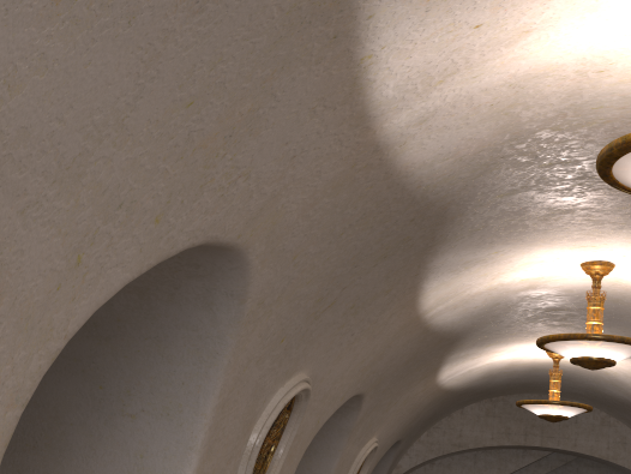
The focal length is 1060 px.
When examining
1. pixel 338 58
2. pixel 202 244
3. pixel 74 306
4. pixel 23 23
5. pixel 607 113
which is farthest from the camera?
pixel 607 113

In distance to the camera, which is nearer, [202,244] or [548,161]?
[202,244]

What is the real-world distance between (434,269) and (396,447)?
366 inches

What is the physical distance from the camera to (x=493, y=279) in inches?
380

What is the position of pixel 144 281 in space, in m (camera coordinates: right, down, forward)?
(-0.95, 0.25, 5.92)

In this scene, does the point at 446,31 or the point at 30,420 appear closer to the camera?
the point at 446,31

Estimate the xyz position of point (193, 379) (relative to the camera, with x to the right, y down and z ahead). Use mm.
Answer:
(-729, 857, 6362)

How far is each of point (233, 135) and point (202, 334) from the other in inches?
82.1

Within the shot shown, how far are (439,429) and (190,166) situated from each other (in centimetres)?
1511

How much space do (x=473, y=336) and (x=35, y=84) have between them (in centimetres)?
958

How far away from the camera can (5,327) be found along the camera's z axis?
364 cm

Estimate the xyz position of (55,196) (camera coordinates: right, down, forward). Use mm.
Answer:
(-855, -132, 3552)

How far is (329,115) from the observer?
191 inches

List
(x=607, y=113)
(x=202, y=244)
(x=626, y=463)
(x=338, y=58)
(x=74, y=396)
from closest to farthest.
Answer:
(x=338, y=58) → (x=202, y=244) → (x=607, y=113) → (x=74, y=396) → (x=626, y=463)

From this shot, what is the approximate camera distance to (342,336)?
332 inches

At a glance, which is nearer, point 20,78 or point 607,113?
point 20,78

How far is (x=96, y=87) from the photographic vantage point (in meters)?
3.38

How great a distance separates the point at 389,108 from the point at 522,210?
2832 mm

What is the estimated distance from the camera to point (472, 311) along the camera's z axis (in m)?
10.8

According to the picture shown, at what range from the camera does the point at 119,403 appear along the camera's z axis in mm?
6514

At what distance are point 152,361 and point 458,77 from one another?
8.33ft

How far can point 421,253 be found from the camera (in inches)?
310

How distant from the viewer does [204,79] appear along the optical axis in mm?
3868
